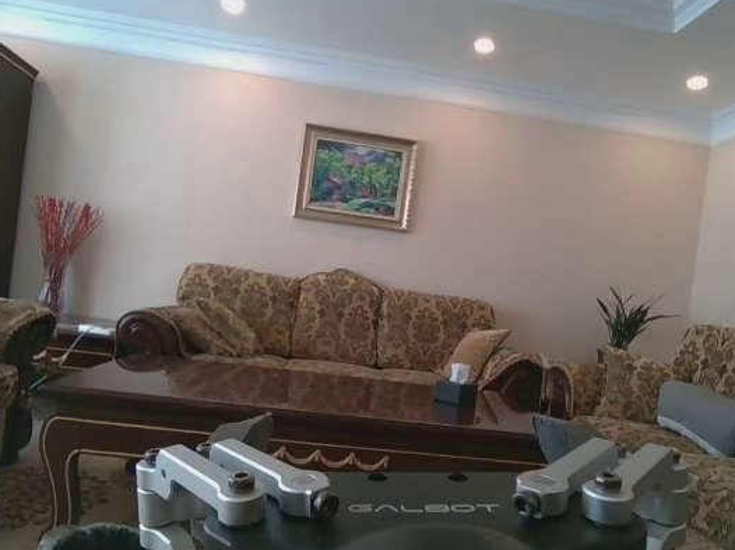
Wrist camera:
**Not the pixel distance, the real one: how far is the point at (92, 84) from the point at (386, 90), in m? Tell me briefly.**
The distance separating the point at (92, 84) and the point at (386, 90) is roughly 1.98 metres.

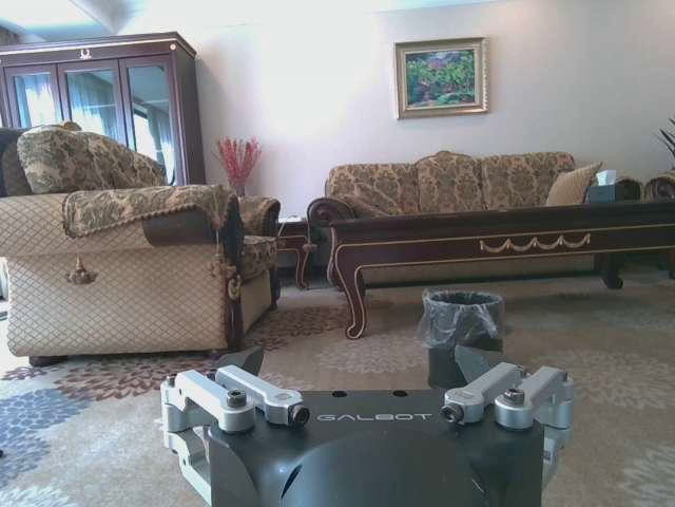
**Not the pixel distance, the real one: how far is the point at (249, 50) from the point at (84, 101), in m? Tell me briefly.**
The distance separating the point at (249, 50) and the point at (84, 101) is roughly 1.46 metres.

